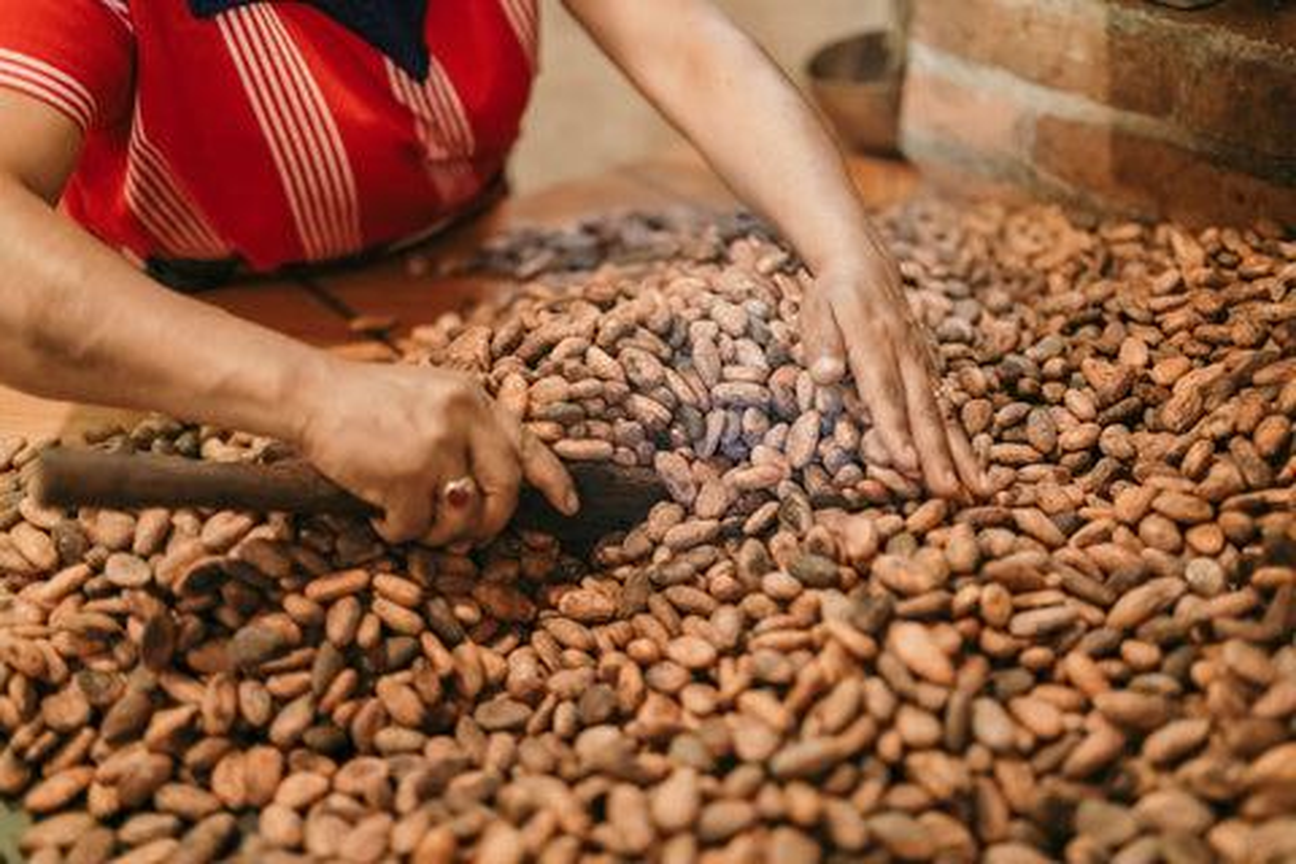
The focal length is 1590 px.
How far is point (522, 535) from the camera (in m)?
1.08
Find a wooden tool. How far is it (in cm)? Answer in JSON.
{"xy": [314, 492], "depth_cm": 98.6}
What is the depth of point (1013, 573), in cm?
100.0
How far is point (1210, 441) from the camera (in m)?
1.08
